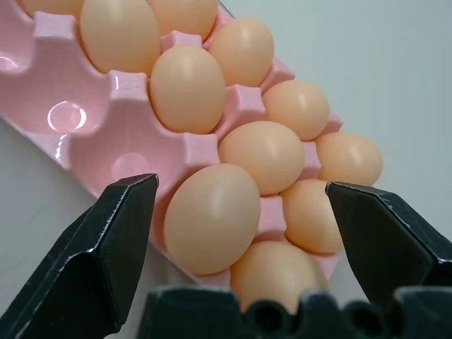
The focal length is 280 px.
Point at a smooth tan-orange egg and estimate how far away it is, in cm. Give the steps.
Pixel: (187, 88)
Opposite edges: (185, 131), (190, 46)
Size in the image = sqrt((190 - 185)^2 + (131 - 46)^2) = 85 px
Actual size ≈ 4.2 cm
Distance = focal length * actual size / size in the image = 280 * 4.2 / 85 = 13.8 cm
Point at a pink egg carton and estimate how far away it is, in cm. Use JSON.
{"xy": [92, 119], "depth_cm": 14.0}
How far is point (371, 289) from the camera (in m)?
0.077
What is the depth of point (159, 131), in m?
0.139
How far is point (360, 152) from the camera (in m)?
0.167
